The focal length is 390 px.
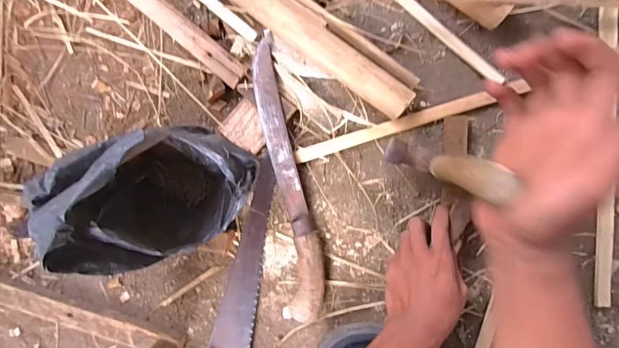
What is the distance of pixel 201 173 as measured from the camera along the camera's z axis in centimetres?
52.7

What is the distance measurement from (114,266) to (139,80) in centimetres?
25.4

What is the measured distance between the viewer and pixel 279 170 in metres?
0.514

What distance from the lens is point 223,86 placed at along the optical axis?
519 millimetres

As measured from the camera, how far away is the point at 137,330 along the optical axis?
21.27 inches

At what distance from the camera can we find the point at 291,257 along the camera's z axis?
1.752 feet

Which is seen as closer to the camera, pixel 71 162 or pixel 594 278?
pixel 71 162

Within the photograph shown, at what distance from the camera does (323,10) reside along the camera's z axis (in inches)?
19.03

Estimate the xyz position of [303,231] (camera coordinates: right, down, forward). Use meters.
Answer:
(-0.008, 0.075, 0.506)

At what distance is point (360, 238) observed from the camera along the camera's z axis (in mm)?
524

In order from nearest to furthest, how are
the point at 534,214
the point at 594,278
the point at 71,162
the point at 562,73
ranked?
the point at 534,214, the point at 562,73, the point at 71,162, the point at 594,278

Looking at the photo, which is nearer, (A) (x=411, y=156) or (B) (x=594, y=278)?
(A) (x=411, y=156)

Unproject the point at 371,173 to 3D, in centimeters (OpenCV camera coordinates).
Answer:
(8.3, -0.1, 51.9)

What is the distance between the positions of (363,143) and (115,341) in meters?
0.437

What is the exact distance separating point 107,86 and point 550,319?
561 mm

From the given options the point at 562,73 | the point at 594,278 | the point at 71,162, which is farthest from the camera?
the point at 594,278

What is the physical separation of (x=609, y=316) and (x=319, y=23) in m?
0.531

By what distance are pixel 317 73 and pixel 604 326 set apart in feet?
1.635

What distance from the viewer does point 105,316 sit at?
1.795 ft

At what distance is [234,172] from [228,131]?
106 mm

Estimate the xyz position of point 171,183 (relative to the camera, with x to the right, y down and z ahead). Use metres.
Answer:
(-0.186, 0.013, 0.525)

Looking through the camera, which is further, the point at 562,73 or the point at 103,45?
the point at 103,45

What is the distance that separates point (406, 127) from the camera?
503 mm
